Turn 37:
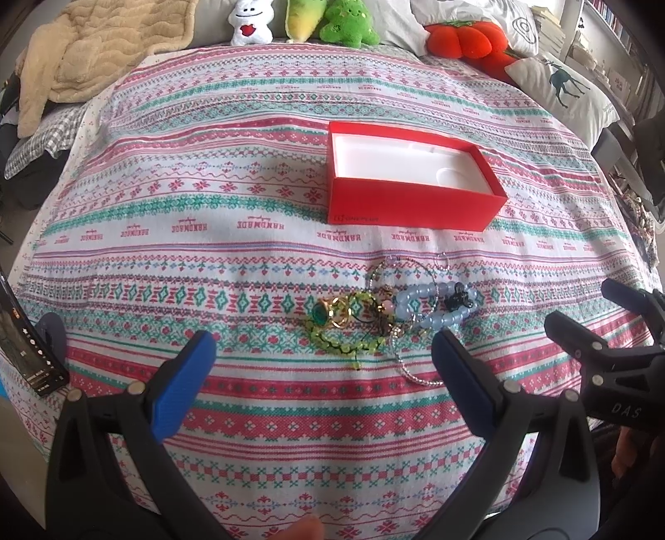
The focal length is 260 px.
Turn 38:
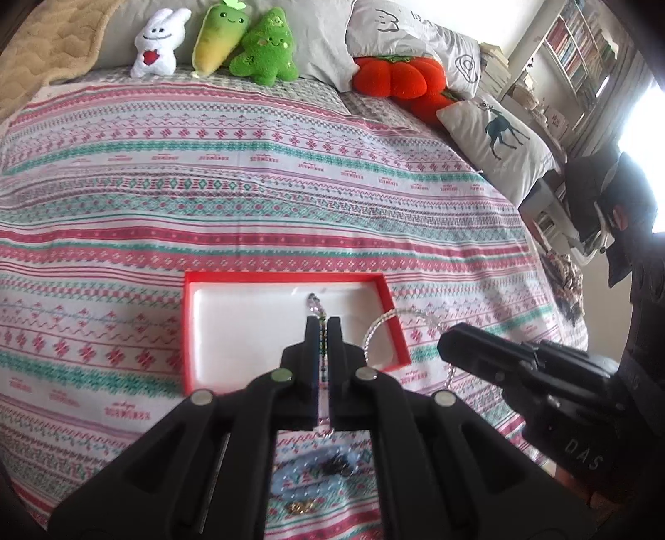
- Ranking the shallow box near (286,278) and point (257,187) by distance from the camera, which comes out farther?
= point (257,187)
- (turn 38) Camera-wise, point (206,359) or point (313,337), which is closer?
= point (313,337)
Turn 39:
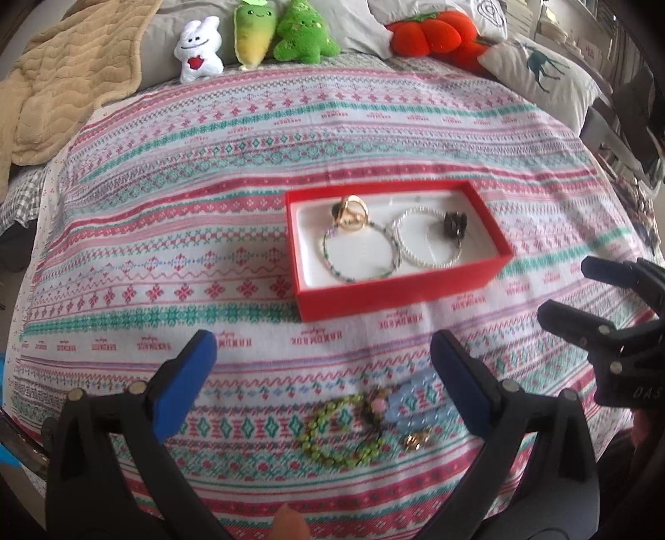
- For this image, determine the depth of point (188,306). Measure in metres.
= 0.187
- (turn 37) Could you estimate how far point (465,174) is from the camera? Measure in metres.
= 0.241
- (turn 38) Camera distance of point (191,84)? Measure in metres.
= 0.322
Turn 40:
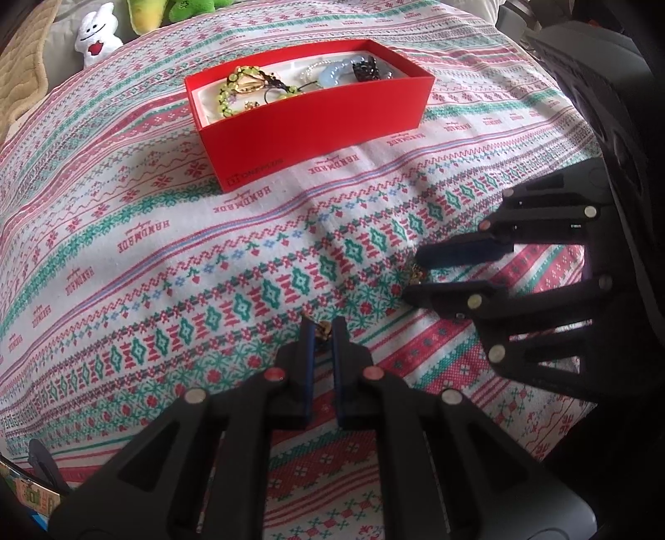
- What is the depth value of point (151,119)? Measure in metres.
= 0.185
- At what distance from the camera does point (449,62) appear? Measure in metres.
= 0.276
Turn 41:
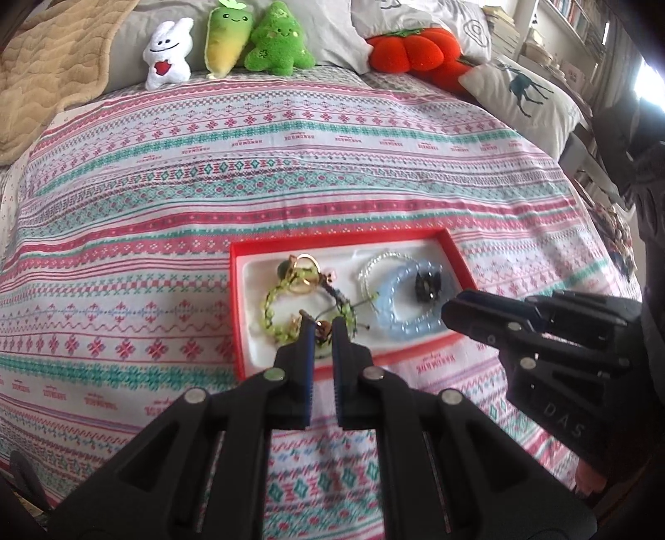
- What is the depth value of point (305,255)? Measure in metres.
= 0.175
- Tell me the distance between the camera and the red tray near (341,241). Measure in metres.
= 0.191
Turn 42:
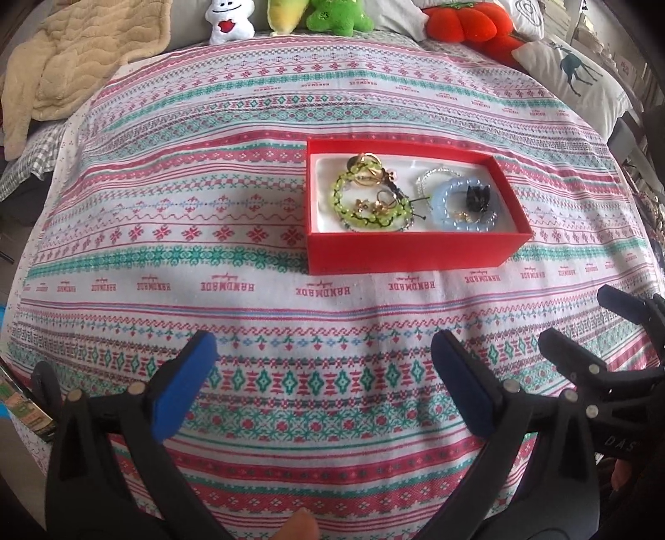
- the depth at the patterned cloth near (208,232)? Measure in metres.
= 0.198
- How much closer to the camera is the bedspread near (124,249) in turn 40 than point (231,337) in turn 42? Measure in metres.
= 0.040
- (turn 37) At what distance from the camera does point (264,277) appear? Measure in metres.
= 0.202
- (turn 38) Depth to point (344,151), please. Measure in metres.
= 0.399
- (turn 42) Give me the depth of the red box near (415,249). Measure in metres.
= 0.166
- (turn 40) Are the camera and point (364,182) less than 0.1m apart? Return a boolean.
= False
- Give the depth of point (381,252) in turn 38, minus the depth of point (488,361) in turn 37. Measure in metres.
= 0.151
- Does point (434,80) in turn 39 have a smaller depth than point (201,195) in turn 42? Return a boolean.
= False
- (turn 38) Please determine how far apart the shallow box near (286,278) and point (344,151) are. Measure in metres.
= 0.281
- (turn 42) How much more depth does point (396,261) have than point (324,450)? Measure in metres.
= 0.051
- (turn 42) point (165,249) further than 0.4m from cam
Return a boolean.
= False
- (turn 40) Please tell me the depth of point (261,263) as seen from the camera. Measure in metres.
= 0.140
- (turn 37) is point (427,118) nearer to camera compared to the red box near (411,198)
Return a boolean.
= False
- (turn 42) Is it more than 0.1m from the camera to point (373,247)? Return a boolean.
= True
